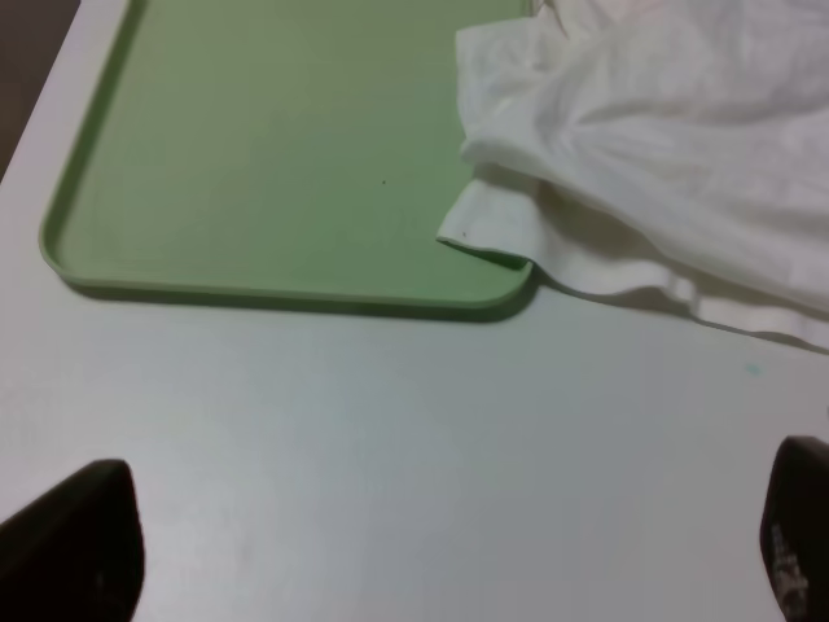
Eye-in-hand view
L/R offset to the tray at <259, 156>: left 9.3 cm
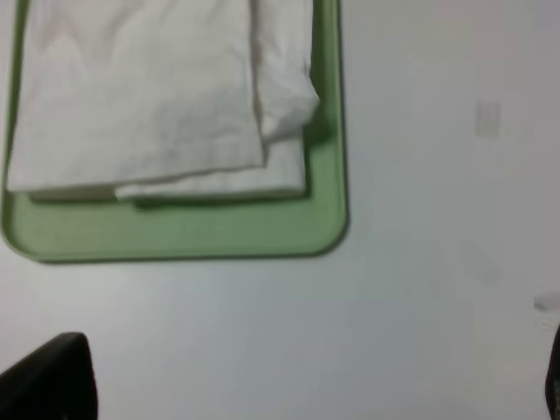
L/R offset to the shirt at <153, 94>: left 11.2 cm
